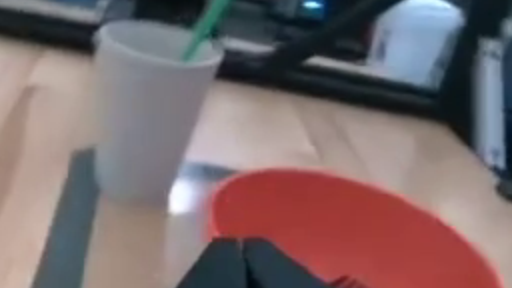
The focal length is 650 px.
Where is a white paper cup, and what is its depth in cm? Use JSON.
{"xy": [151, 85], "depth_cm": 40.9}
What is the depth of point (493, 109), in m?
0.710
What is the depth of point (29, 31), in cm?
71.8
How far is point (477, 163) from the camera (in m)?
0.678
